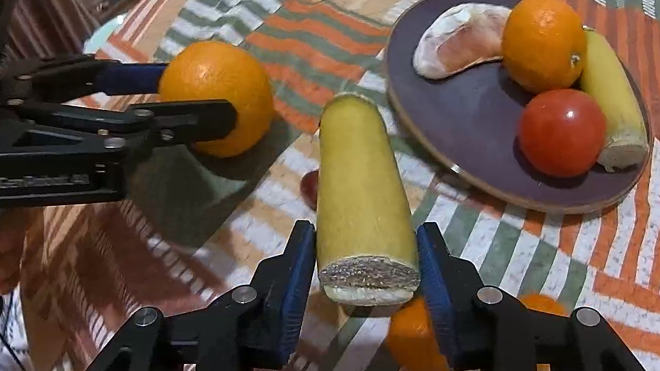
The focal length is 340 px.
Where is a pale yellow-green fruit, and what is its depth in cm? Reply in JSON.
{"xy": [365, 235], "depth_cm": 10.0}
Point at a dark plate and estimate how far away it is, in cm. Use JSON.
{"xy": [464, 118], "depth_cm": 19.3}
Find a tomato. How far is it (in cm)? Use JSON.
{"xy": [561, 128], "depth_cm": 14.3}
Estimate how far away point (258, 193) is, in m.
0.177
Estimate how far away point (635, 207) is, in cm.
15.3
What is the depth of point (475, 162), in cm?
17.0
